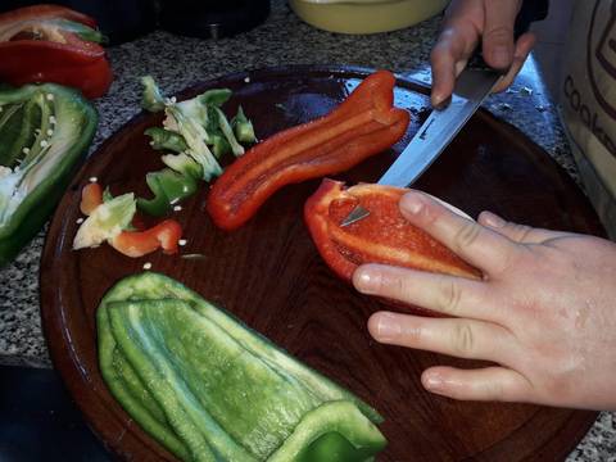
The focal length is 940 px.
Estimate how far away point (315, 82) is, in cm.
56.9
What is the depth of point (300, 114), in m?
0.550
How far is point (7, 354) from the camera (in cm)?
46.9
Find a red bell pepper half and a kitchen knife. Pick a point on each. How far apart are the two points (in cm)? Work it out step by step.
Red bell pepper half: at (309, 150), depth: about 51.7 cm
Kitchen knife: at (436, 131), depth: about 51.9 cm
Difference across the image: about 7.1 cm
Depth difference = 51.9 - 51.7 = 0.2 cm
Total distance = sqrt(difference across the image^2 + depth difference^2) = sqrt(7.1^2 + 0.2^2) = 7.1 cm
